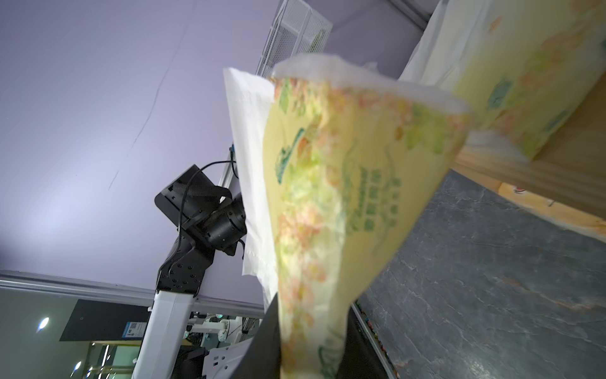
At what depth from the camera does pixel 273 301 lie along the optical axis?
0.077m

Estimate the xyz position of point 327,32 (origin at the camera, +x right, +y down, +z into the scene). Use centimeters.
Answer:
(5.0, -29.9, 44.8)

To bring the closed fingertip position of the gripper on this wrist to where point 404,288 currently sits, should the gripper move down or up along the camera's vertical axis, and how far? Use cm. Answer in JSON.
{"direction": "down", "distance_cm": 13.9}

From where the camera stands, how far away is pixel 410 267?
0.421 m

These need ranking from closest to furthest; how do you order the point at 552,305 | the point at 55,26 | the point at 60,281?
the point at 552,305 < the point at 55,26 < the point at 60,281

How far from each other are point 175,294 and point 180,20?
1.802 feet

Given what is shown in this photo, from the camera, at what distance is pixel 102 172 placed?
20.96 inches

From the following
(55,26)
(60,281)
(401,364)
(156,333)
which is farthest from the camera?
(60,281)

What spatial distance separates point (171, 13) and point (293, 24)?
0.292m

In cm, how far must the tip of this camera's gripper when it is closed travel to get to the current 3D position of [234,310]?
75.2

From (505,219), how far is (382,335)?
0.996 feet

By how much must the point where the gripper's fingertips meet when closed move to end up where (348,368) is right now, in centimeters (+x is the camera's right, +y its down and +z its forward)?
(1.2, -0.3, -3.5)

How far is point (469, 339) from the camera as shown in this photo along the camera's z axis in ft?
1.001

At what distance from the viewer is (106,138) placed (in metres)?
0.518

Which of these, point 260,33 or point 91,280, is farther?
point 91,280

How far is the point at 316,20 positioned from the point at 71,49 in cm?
53.9

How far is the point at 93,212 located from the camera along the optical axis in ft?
1.790

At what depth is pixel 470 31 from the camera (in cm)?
14.7

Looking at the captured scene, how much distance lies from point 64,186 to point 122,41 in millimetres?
354

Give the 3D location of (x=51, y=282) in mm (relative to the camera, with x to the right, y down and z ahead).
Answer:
(-638, 231, 537)

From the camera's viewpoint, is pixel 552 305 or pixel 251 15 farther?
pixel 251 15

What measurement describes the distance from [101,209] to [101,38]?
378 mm

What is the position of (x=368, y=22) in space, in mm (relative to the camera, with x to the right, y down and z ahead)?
(177, -411, 576)

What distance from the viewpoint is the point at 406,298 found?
0.410 m

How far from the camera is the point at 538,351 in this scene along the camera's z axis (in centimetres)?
24.7

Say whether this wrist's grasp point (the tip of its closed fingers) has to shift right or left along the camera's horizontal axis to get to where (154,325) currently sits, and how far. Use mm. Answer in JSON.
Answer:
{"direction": "left", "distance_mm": 224}

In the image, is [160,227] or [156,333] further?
[160,227]
